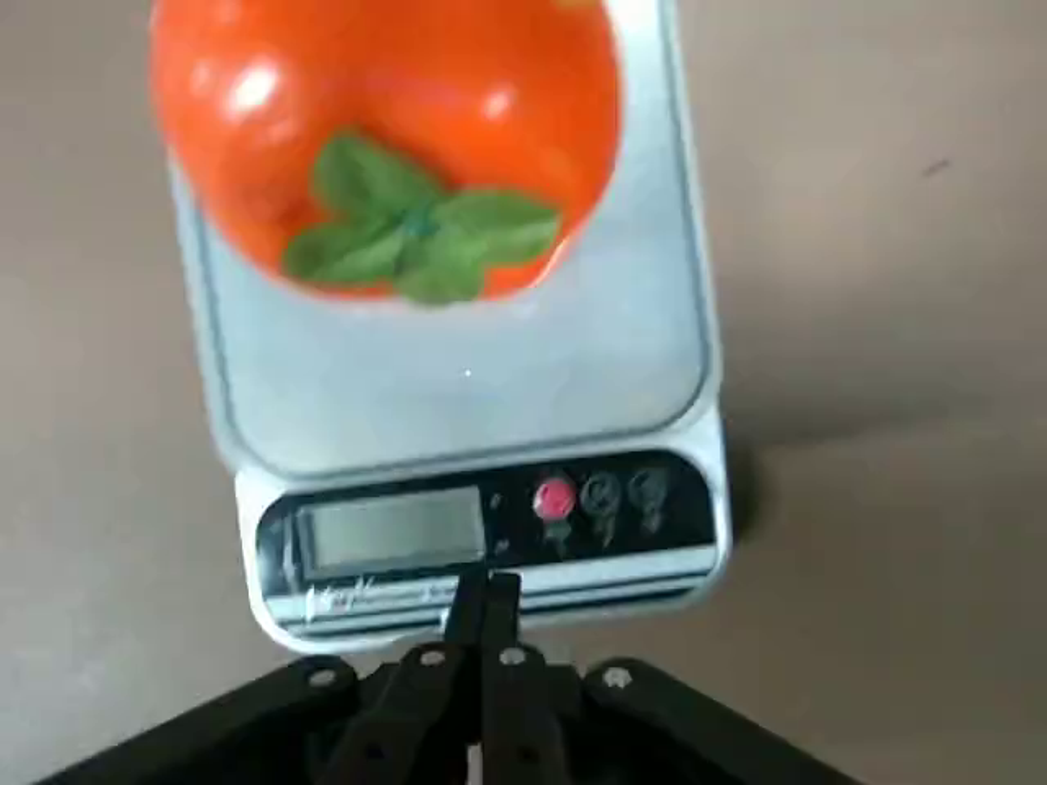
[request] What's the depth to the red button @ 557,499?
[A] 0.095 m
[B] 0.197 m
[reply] B
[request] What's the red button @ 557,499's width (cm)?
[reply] 1.3 cm
